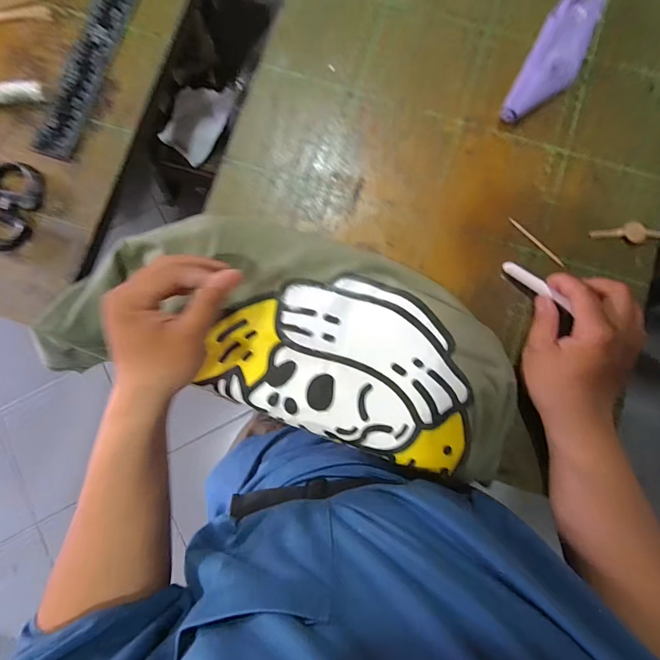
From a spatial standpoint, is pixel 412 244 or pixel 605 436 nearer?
pixel 605 436

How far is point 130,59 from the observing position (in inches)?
14.42

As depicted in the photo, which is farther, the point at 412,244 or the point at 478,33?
the point at 478,33

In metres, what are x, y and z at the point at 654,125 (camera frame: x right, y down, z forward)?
(0.312, -0.196, 0.365)

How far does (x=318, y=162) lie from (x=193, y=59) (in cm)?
18.3

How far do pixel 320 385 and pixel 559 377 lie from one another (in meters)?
0.184

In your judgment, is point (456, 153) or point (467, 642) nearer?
point (467, 642)

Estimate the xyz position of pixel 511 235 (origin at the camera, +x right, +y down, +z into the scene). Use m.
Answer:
(0.165, -0.085, 0.338)

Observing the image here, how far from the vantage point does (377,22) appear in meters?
0.376

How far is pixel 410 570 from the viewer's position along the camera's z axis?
20.5 cm

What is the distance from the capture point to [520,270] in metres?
0.323

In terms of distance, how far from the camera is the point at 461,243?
334mm

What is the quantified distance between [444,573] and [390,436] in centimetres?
11.2

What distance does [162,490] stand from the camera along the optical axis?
0.898 ft

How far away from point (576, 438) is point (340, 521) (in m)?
0.185

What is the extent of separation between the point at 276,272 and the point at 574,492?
0.292 meters

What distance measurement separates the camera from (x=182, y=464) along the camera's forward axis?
112.8cm

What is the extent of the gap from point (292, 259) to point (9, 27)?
378 millimetres

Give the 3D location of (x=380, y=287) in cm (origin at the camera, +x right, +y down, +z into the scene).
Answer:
(4.4, -3.7, 32.2)

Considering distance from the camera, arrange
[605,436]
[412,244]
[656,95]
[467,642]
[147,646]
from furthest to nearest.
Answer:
[656,95] → [412,244] → [605,436] → [147,646] → [467,642]

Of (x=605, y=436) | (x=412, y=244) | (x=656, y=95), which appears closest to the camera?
(x=605, y=436)

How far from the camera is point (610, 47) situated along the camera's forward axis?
37.6cm

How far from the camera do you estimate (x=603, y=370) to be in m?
0.263
